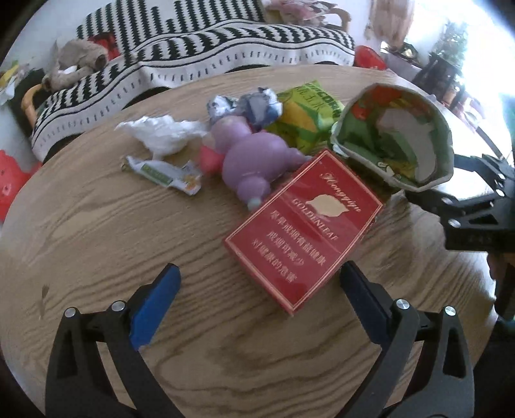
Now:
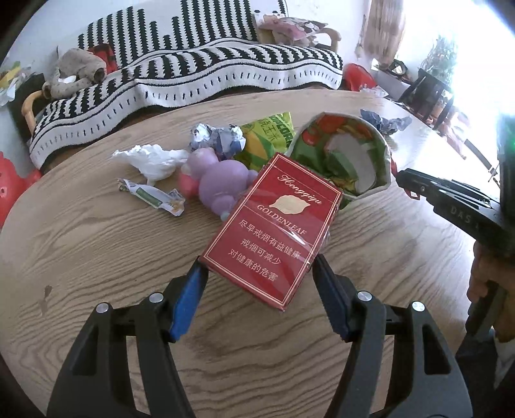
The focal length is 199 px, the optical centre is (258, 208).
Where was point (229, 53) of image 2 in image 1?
[237, 33]
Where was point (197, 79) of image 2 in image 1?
[205, 59]
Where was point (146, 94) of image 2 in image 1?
[151, 76]
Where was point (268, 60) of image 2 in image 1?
[278, 39]
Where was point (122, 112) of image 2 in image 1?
[127, 96]
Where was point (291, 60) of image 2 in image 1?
[302, 39]
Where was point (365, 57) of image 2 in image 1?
[374, 40]
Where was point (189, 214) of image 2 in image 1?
[207, 192]
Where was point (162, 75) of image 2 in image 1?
[167, 56]
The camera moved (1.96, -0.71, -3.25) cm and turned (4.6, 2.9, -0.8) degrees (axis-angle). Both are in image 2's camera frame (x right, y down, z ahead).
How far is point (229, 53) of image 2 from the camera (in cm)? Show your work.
In image 1: (237, 33)
Lens distortion: too large to triangulate
Estimated depth: about 63.4 cm
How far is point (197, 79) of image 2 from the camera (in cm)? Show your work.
In image 1: (205, 59)
Lens distortion: too large to triangulate
Estimated depth: about 62.2 cm
